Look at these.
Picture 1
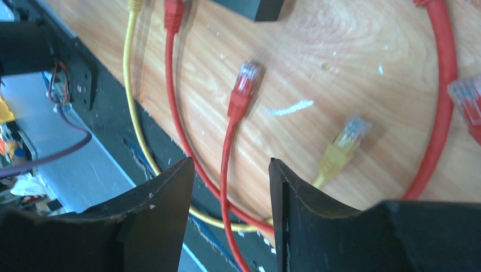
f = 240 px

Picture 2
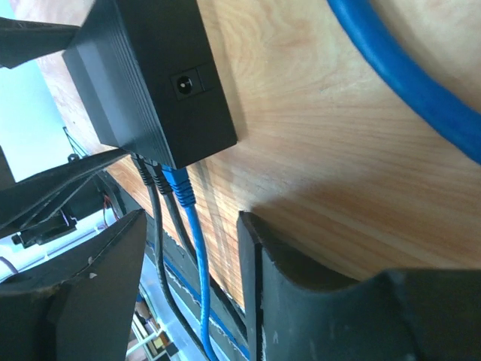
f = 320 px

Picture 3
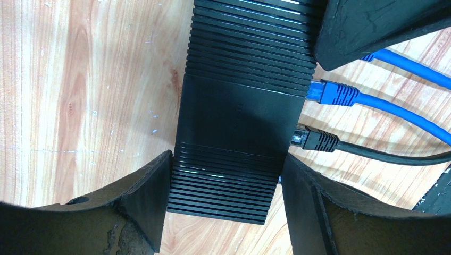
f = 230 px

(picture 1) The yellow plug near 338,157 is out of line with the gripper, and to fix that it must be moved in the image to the left.
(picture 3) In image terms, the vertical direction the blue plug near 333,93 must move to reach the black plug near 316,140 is down.
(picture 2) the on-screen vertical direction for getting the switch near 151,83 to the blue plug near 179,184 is down
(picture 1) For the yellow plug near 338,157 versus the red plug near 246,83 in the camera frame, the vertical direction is down.
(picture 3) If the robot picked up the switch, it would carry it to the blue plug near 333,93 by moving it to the right in the frame.
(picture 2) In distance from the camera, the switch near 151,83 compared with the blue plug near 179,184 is closer.
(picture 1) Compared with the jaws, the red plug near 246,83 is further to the right in the image.
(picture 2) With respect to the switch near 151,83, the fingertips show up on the right side of the frame.
